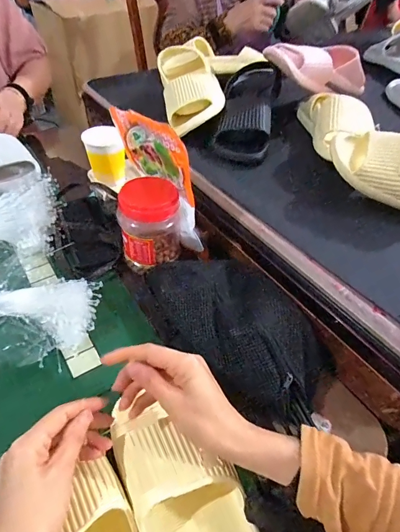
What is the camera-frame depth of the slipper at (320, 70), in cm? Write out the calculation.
Opposite edges: (263, 55), (360, 59)
Real span parallel to the image plane ≈ 19.3 cm
Apparent span = √((360 − 263)² + (59 − 55)²) = 97 px
Focal length ≈ 350 px
Distance = focal length × real span / apparent span = 350 × 19.3 / 97 = 69.6 cm
